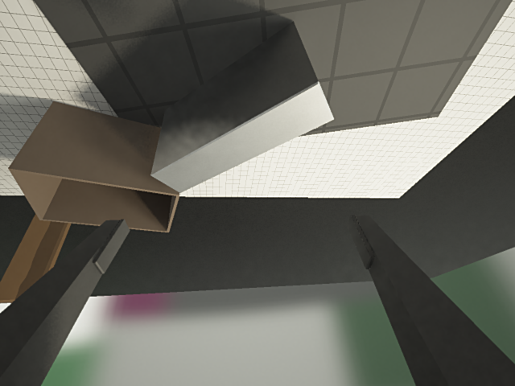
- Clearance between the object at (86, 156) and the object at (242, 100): 6mm
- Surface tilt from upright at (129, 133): 0°
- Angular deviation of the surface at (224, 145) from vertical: 90°
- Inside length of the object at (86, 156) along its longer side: 99mm
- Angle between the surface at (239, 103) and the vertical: 0°
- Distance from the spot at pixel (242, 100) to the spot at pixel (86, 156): 124mm
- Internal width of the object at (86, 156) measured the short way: 66mm
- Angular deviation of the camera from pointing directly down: 56°
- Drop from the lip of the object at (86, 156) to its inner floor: 68mm
